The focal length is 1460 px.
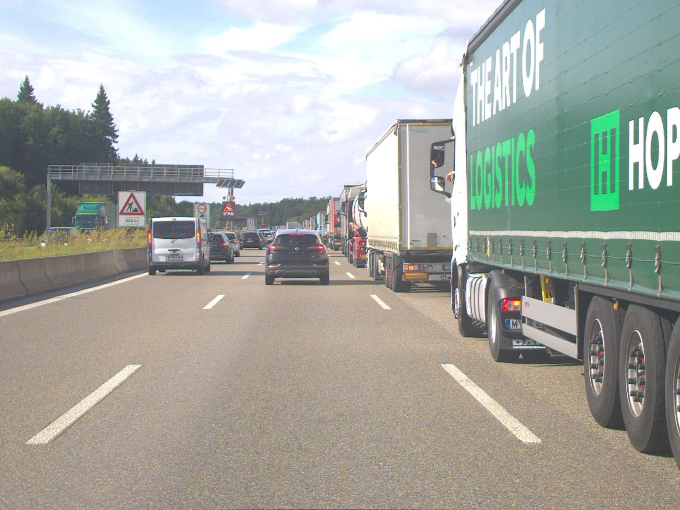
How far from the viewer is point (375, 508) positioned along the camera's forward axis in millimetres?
8132

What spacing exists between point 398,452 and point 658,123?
9.41 feet

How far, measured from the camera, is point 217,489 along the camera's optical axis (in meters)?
8.64

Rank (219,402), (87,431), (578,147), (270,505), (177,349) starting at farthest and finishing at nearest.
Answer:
(177,349), (219,402), (578,147), (87,431), (270,505)

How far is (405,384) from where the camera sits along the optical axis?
47.6ft

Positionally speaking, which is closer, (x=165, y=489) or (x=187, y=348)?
(x=165, y=489)

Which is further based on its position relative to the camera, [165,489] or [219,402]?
[219,402]

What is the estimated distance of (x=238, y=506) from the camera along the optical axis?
318 inches

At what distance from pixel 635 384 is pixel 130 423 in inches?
157

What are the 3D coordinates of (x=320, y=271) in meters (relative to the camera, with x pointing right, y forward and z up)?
(-0.54, 39.54, -0.45)

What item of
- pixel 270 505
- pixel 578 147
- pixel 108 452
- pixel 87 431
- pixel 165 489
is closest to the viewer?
pixel 270 505

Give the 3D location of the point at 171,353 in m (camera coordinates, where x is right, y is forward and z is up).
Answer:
(-2.10, 18.13, -1.22)

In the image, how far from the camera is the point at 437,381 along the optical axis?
48.8ft

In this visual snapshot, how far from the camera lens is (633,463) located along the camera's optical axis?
9673 mm

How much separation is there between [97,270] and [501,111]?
2932 centimetres

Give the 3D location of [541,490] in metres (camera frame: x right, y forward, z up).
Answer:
(1.19, 8.65, -1.38)

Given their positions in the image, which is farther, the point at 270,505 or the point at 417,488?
the point at 417,488

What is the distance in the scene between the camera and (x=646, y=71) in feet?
31.1

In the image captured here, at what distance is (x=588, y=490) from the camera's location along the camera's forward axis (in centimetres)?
867

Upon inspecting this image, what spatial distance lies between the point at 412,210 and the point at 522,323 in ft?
53.1

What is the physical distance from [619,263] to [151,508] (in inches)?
152

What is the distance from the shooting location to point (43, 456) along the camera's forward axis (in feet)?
32.8

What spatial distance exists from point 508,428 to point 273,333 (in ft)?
34.1
